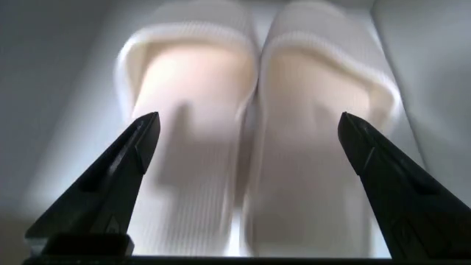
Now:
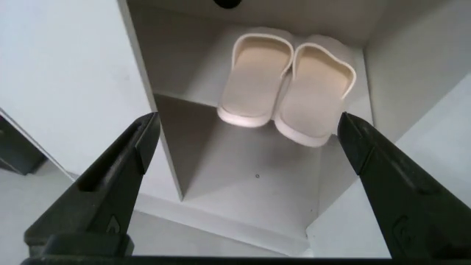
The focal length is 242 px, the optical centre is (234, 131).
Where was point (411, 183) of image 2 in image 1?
on the gripper
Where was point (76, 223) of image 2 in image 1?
on the gripper
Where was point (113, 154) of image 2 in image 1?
on the gripper
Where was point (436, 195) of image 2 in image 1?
on the gripper
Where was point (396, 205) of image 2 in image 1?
on the gripper
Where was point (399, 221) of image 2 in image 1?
on the gripper
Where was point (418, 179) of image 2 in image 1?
on the gripper
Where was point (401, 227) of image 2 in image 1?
on the gripper
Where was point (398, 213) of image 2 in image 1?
on the gripper
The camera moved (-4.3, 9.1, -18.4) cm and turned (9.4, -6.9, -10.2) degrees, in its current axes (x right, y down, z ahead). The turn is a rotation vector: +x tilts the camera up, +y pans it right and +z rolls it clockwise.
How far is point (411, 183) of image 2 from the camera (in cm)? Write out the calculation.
Same point in image 1: it moves with the camera, so can't triangulate
Depth: about 7.7 cm
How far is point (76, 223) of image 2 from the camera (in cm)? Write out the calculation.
Same point in image 1: it moves with the camera, so can't triangulate
Depth: about 6.3 cm
